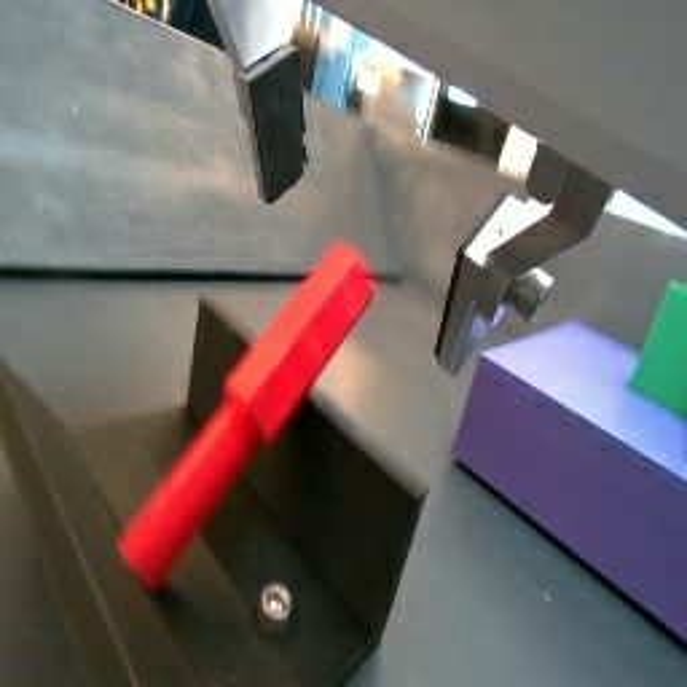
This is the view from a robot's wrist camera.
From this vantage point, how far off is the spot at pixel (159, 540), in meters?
0.117 meters

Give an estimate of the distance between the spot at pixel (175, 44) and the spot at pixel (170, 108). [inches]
2.6 inches

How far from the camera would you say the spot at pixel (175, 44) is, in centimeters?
41.0 centimeters

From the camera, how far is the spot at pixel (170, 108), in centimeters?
38.2 centimeters

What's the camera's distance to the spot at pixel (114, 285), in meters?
0.299 meters

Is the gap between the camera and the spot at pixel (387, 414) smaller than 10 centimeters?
No

